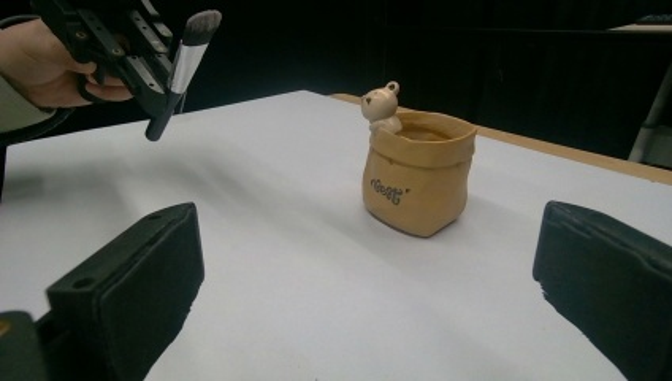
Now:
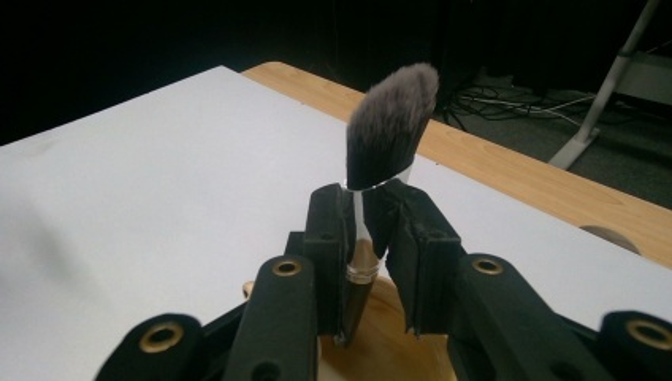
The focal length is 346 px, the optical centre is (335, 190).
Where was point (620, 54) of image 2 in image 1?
[644, 126]
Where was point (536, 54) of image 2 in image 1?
[566, 132]
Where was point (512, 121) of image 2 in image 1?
hidden
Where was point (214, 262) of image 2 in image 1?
[315, 164]
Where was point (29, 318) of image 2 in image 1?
[199, 178]
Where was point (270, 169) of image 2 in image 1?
[347, 132]
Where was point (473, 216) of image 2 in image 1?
[496, 153]
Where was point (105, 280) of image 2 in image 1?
[243, 167]
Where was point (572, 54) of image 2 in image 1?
[601, 132]
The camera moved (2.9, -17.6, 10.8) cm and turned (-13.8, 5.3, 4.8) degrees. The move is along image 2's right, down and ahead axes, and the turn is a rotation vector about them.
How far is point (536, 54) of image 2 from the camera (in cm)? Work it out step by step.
Match in image 1: (566, 132)
Lens distortion: small
With the camera's turn undone = (566, 132) rotated by (13.8, -5.3, -4.8) degrees = (529, 28)
Disparity in y = 28 - 54 = -26 px
Pixels from centre = 28 - 190 = -162 px
Depth = (focal length · move down - pixels from centre · move ahead) / disparity = (346 · (-17.6) - (-162) · 10.8) / (-26) = (-6089.6 - (-1749.6)) / (-26) = -4340 / (-26) = 166.9 cm
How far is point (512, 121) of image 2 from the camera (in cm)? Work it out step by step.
Match in image 1: hidden, so can't triangulate
Estimated depth ≈ 169.4 cm
